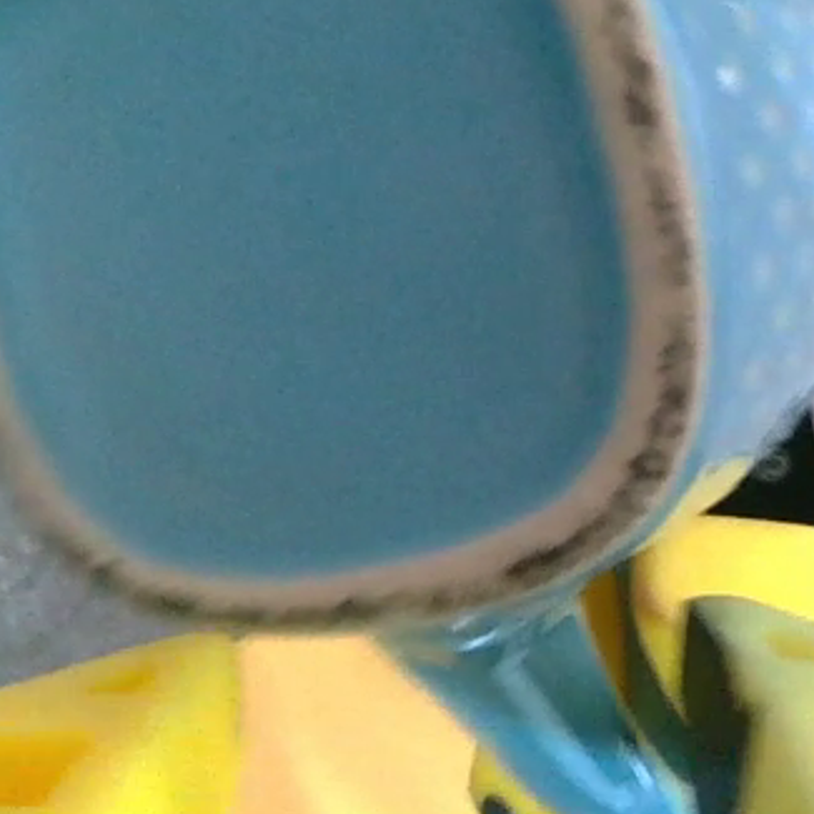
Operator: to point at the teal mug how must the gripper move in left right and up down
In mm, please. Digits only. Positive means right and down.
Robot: (2, -47)
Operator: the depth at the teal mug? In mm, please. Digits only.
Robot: 55
